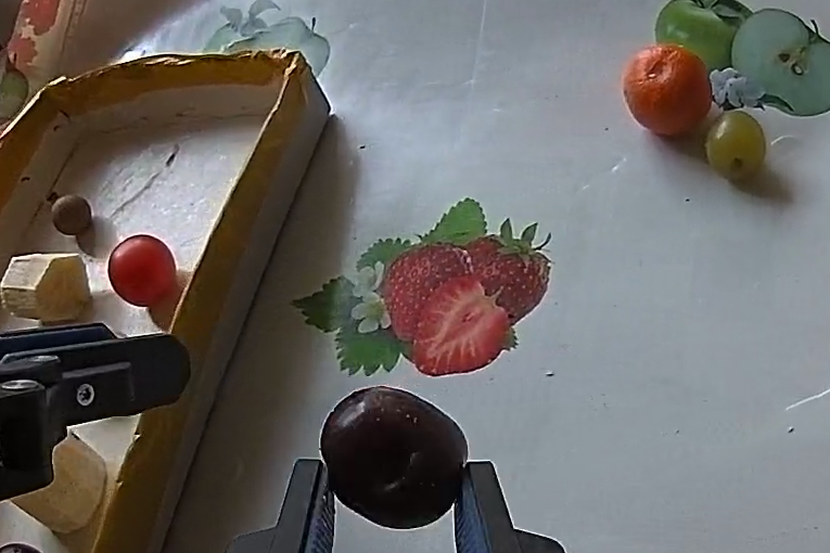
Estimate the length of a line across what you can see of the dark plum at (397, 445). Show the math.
Real size ≈ 2.4 cm
Endpoints: (362, 517), (421, 398)
Size in the image = sqrt((421 - 362)^2 + (517 - 398)^2) = 133 px
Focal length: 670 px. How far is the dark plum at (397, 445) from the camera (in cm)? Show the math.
Distance = focal length * real size / size in the image = 670 * 2.4 / 133 = 12.1 cm
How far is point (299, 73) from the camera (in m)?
0.275
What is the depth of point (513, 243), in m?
0.240
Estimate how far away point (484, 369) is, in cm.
21.7
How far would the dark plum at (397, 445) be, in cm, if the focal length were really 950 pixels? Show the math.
Distance = focal length * real size / size in the image = 950 * 2.4 / 133 = 17.1 cm
